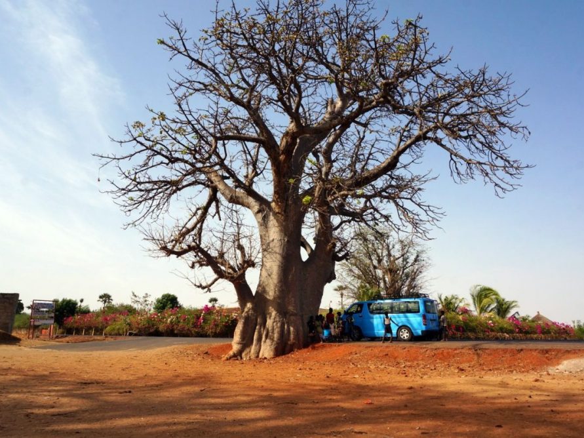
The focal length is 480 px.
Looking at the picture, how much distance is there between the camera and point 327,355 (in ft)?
47.3

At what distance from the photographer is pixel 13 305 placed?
2626 centimetres

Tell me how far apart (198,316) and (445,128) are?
2003cm

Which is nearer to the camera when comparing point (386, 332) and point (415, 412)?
point (415, 412)

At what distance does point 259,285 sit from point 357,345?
12.0ft

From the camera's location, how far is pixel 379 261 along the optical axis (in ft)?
111

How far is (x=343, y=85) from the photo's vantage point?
1444cm

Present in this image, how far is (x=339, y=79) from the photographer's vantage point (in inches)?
548

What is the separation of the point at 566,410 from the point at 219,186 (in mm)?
12051

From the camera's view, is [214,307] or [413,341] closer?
[413,341]

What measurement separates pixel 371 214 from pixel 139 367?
8354 mm

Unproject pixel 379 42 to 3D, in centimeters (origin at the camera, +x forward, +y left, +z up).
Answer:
(1318, -241, 484)

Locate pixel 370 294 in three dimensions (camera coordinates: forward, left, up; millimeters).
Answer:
(32267, -5273, -5069)

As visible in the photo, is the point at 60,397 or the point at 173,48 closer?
the point at 60,397

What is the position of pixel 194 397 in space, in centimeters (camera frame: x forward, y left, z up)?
(850, 172, -314)

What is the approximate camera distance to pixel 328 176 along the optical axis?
1534 centimetres

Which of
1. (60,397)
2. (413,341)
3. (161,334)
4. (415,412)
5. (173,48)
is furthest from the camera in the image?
(161,334)

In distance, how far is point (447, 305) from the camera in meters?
36.5

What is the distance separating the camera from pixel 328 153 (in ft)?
54.5

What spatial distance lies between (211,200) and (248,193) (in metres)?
1.96

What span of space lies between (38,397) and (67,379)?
242 centimetres

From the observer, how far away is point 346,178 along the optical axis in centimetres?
1533

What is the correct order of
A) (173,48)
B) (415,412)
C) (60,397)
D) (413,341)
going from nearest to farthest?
(415,412) → (60,397) → (173,48) → (413,341)
